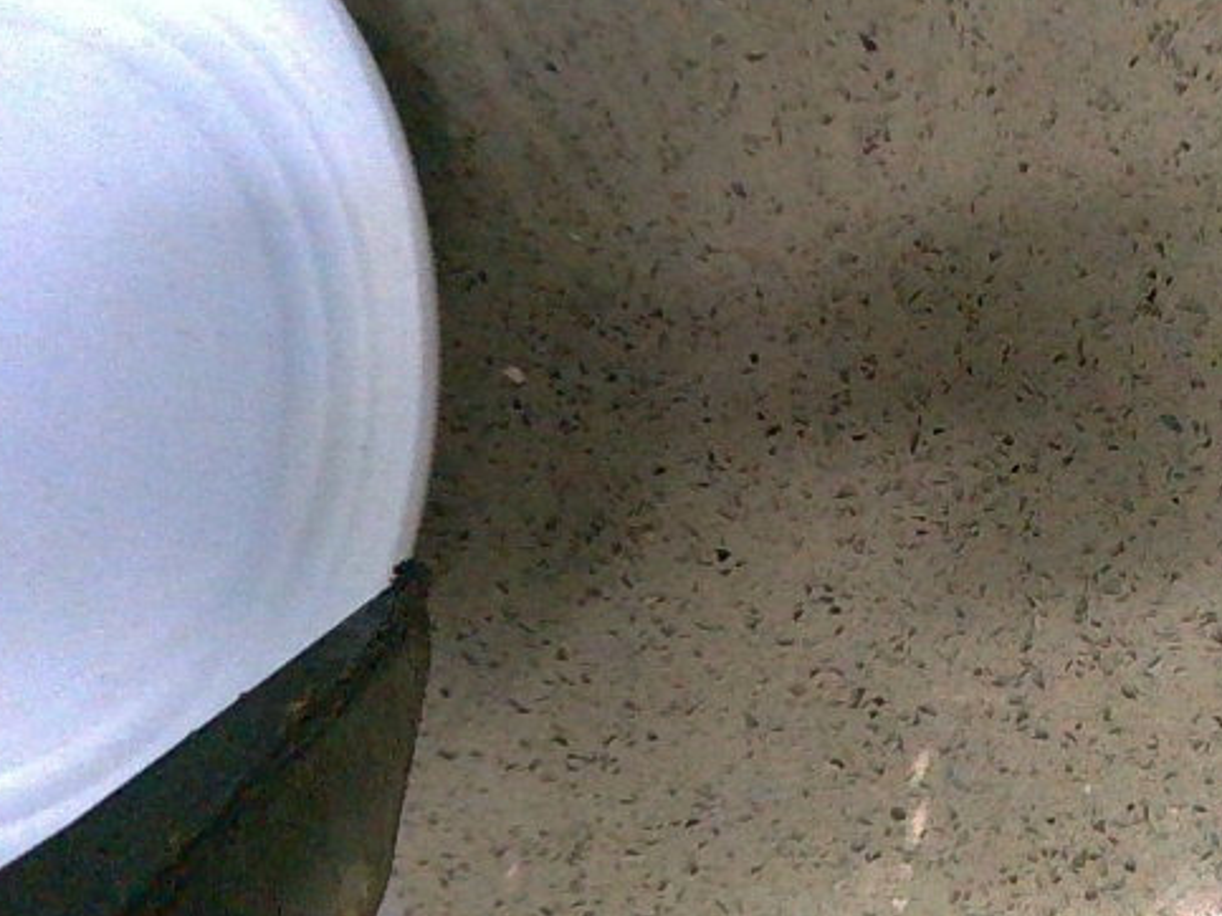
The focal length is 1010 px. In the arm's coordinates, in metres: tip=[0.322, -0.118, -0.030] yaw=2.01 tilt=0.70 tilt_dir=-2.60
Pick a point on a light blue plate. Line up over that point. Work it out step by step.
Light blue plate: pixel (145, 322)
Where the gripper would land: (830, 592)
Gap right in the picture ≈ -0.119 m
Gap up in the picture ≈ 0.045 m
Picture right, in the arm's axes = (cos(yaw), sin(yaw)) = (cos(2.01), sin(2.01)) = (-0.425, 0.905)
Picture up, in the arm's axes = (-sin(yaw), cos(yaw)) = (-0.905, -0.425)
Move = gap right * picture right + gap up * picture up = -0.119 * (-0.425, 0.905) + 0.045 * (-0.905, -0.425) = (0.010, -0.127) m
Target = tip + move = (0.322, -0.118) + (0.010, -0.127) = (0.332, -0.245) m
Length of the move = sqrt(0.010^2 + (-0.127)^2) = 0.127 m
Lined up already (within 0.02 m)? 0.127 >= 0.02, so no
